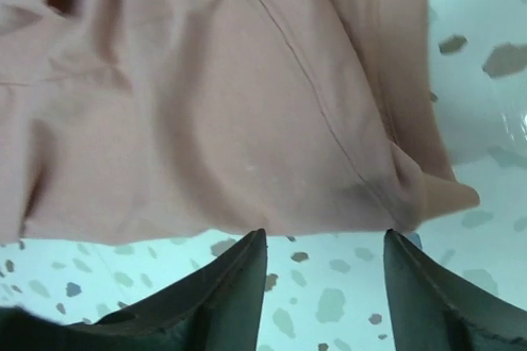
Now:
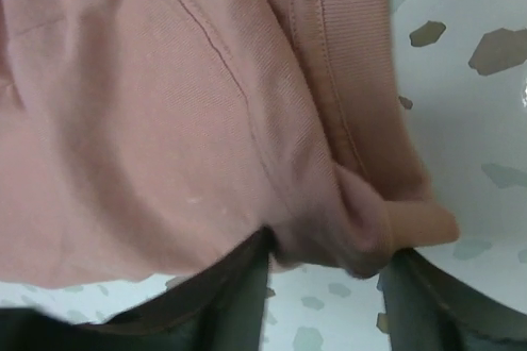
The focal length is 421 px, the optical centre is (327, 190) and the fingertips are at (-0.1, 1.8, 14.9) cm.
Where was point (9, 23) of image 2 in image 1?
[127, 18]
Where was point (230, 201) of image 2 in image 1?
[282, 171]
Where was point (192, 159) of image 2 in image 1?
[255, 132]
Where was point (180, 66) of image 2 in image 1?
[261, 60]
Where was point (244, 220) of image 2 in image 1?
[297, 186]
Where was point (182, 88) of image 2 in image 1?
[257, 76]
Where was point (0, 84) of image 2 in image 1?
[103, 66]
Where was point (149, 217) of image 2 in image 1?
[211, 180]
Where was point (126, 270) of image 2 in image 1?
[190, 227]
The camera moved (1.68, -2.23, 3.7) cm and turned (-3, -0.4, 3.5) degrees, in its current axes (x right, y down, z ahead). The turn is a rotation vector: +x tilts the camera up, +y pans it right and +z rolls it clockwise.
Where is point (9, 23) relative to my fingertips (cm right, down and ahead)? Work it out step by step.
Same point in image 1: (127, 18)
Lens distortion: small
Without the rotation = (127, 18) rotated by (3, 0.4, -3.5) degrees = (115, 5)
Disparity in x = 115 − 9 = 106 px
Pixels from centre = 115 − 327 = -212 px
Depth = (focal length × move right − pixels from centre × move ahead) ÷ disparity = (421 × 1.68 − (-212) × 3.7) ÷ 106 = (707.28 − (-784.4)) ÷ 106 = 1491.68 ÷ 106 = 14.1 cm
Right of the camera ≈ -10.9 cm
Down from the camera ≈ -5.7 cm
Offset = (right, down, depth) − fingertips = (-10.9, -5.7, 14.1) − (-0.1, 1.8, 14.9) = (-10.8, -7.5, -0.8) cm
Between the fingers? no
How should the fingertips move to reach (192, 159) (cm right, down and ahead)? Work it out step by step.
Same point in image 1: (255, 132)
Lens distortion: small
Without the rotation = (255, 132) rotated by (3, 0.4, -3.5) degrees = (253, 114)
Disparity in x = 253 − 192 = 61 px
Pixels from centre = 253 − 327 = -74 px
Depth = (focal length × move right − pixels from centre × move ahead) ÷ disparity = (421 × 1.68 − (-74) × 3.7) ÷ 61 = (707.28 − (-273.8)) ÷ 61 = 981.08 ÷ 61 = 16.1 cm
Right of the camera = (x − centre x) × depth ÷ focal length = (192 − 327) × 16.1 ÷ 421 = -5.2 cm
Down from the camera = (y − centre y) × depth ÷ focal length = (159 − 190) × 16.1 ÷ 421 = -1.2 cm
Offset = (right, down, depth) − fingertips = (-5.2, -1.2, 16.1) − (-0.1, 1.8, 14.9) = (-5.1, -3.0, 1.2) cm
Between the fingers? no
